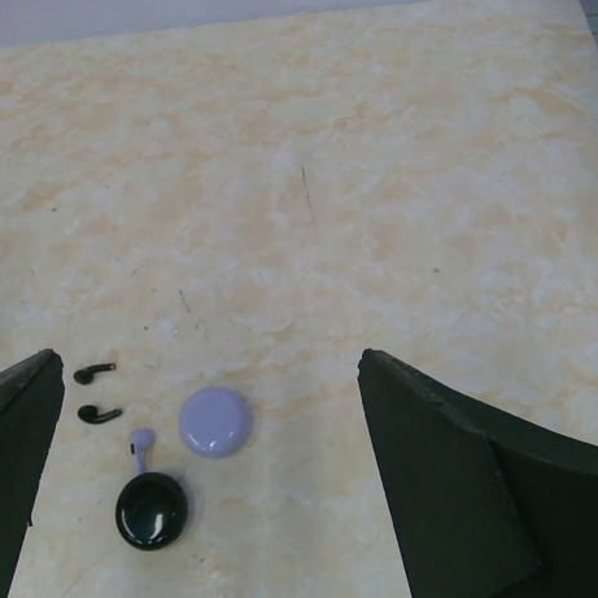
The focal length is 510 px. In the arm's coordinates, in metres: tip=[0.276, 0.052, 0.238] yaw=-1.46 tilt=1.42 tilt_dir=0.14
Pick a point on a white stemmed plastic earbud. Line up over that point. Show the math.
White stemmed plastic earbud: at (142, 439)
Where the gripper would land: (279, 494)
Offset right in the picture ≈ -0.097 m
Offset up in the picture ≈ 0.040 m
Picture right, in the arm's axes = (cos(yaw), sin(yaw)) = (cos(-1.46), sin(-1.46)) = (0.111, -0.994)
Picture up, in the arm's axes = (-sin(yaw), cos(yaw)) = (0.994, 0.111)
Move = offset right × picture right + offset up × picture up = -0.097 × (0.111, -0.994) + 0.040 × (0.994, 0.111) = (0.029, 0.101) m
New position = tip + move = (0.276, 0.052) + (0.029, 0.101) = (0.305, 0.153) m
Length of the move = √(0.029² + 0.101²) = 0.105 m
Lined up to begin with (within 0.02 m)? 0.105 ≥ 0.02, so no
